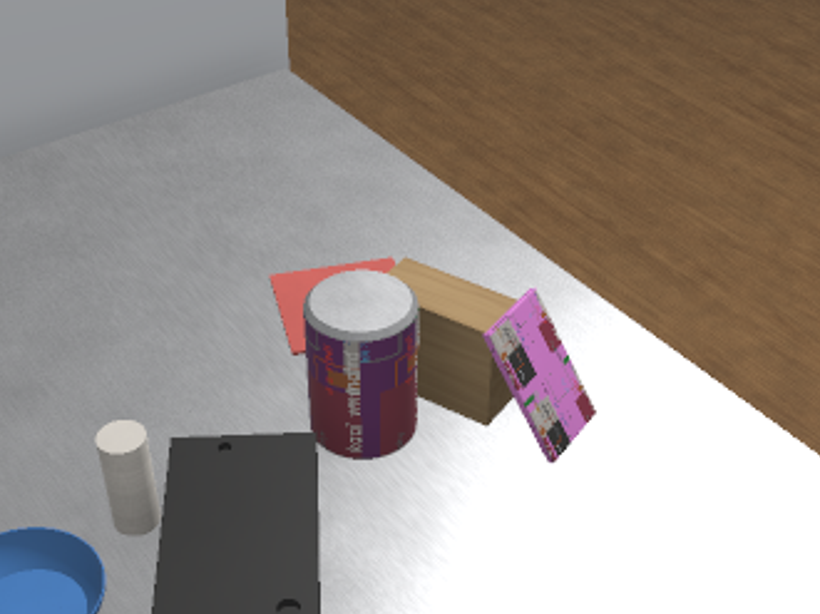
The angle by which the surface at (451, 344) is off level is 90 deg.
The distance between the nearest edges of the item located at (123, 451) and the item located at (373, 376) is 11.7 centimetres.
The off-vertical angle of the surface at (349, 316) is 89 deg.
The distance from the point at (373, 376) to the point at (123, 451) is 16.4 centimetres.
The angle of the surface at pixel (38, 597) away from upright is 90 deg.
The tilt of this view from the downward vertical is 53 deg.
